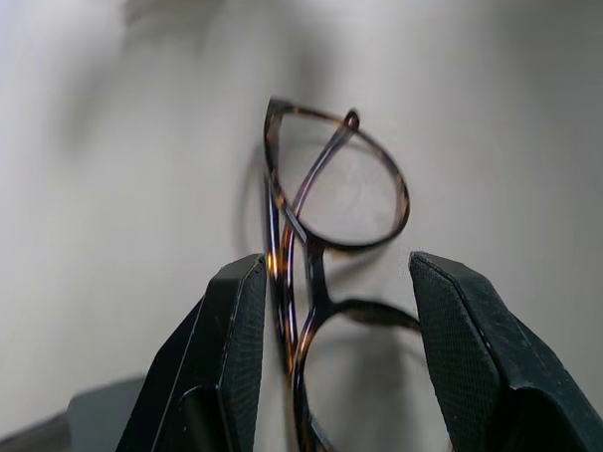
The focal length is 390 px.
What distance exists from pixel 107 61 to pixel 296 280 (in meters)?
0.133

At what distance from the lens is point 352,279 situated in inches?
4.64

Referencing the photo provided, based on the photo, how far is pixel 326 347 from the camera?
0.111 m

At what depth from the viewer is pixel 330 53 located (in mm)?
153

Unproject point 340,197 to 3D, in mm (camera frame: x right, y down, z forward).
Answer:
(13, -9, 130)

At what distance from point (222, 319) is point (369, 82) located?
110 millimetres

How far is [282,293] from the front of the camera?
0.119m

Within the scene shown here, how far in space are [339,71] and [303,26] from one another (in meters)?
0.029

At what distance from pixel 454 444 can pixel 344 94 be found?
0.380 ft

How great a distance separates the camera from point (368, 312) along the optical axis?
4.45 inches

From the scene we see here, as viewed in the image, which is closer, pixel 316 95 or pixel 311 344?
pixel 311 344

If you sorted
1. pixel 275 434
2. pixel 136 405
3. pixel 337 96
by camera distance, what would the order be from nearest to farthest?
pixel 136 405, pixel 275 434, pixel 337 96

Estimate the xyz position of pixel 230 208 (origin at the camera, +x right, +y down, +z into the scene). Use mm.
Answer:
(-24, -6, 134)

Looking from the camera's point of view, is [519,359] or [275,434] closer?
[519,359]

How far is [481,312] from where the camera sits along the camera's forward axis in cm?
6.9

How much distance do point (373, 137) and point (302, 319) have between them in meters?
0.067

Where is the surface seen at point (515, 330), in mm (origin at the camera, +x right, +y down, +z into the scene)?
(37, 18, 66)

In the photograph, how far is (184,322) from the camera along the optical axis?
0.072 metres

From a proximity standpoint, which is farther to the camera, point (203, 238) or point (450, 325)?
point (203, 238)

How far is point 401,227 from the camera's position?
122 mm

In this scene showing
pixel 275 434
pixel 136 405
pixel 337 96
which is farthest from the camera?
pixel 337 96

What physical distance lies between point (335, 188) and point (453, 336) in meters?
0.068

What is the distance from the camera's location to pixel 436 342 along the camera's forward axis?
0.088 meters
